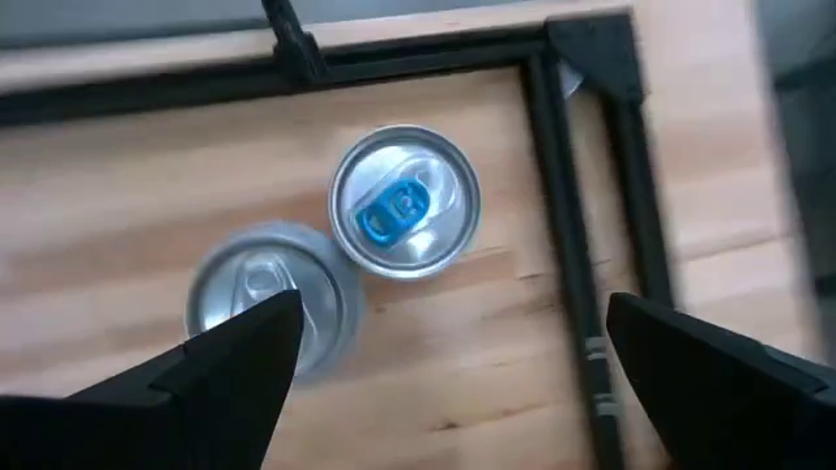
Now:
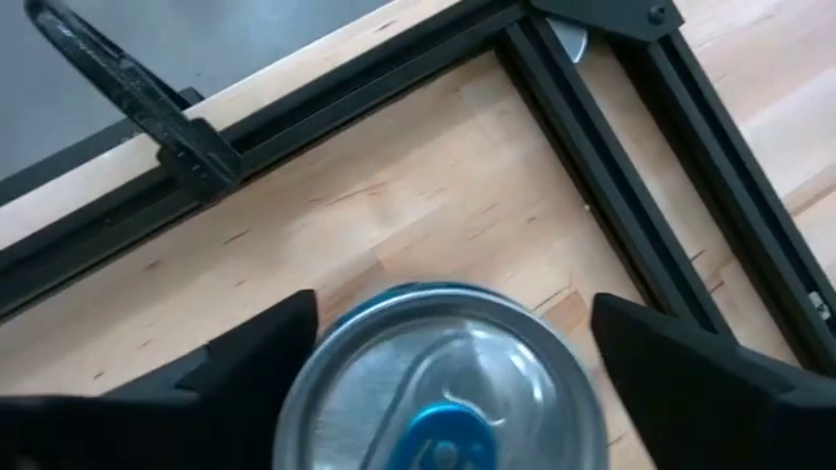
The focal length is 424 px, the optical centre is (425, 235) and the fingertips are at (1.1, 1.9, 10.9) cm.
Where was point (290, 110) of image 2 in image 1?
[369, 52]
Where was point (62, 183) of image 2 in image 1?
[201, 39]
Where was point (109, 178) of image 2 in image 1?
[233, 50]
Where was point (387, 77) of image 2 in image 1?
[440, 56]
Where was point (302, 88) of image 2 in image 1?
[381, 41]
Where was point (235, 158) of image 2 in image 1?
[323, 67]
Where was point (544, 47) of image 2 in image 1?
[549, 77]
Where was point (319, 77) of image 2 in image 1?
[396, 38]
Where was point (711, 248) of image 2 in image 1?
[616, 260]
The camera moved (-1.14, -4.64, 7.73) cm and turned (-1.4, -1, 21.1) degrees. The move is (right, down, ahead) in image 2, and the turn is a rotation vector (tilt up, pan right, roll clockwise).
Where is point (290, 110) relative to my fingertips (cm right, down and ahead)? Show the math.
Same point in image 1: (369, 52)
Lens distortion: small
With the camera's turn undone = (369, 52) rotated by (1.4, 1, -21.1) degrees = (311, 72)
Parallax in y = 72 − 110 = -38 px
Pixels from centre = 72 − 235 = -163 px
Depth = (focal length × move down − pixels from centre × move ahead) / parallax = (424 × (-4.64) − (-163) × 7.73) / (-38) = (-1967.36 − (-1259.99)) / (-38) = -707.37 / (-38) = 18.6 cm
Right of the camera = (x − centre x) × depth / focal length = (290 − 425) × 18.6 / 424 = -5.9 cm
Down from the camera = (y − centre y) × depth / focal length = (110 − 235) × 18.6 / 424 = -5.5 cm
Offset = (right, down, depth) − fingertips = (-5.9, -5.5, 18.6) − (1.1, 1.9, 10.9) = (-7.0, -7.4, 7.7) cm
Is that point where the fingertips would close? no
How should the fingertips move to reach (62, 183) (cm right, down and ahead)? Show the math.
Same point in image 1: (201, 39)
Lens distortion: small
With the camera's turn undone = (201, 39) rotated by (1.4, 1, -21.1) degrees = (151, 121)
Parallax in x = 151 − 62 = 89 px
Pixels from centre = 151 − 425 = -274 px
Depth = (focal length × move right − pixels from centre × move ahead) / parallax = (424 × (-1.14) − (-274) × 7.73) / 89 = (-483.36 − (-2118.02)) / 89 = 1634.66 / 89 = 18.4 cm
Right of the camera ≈ -16.0 cm
Down from the camera ≈ -2.3 cm
Offset = (right, down, depth) − fingertips = (-16.0, -2.3, 18.4) − (1.1, 1.9, 10.9) = (-17.1, -4.2, 7.5) cm
Is that point where the fingertips would close? no
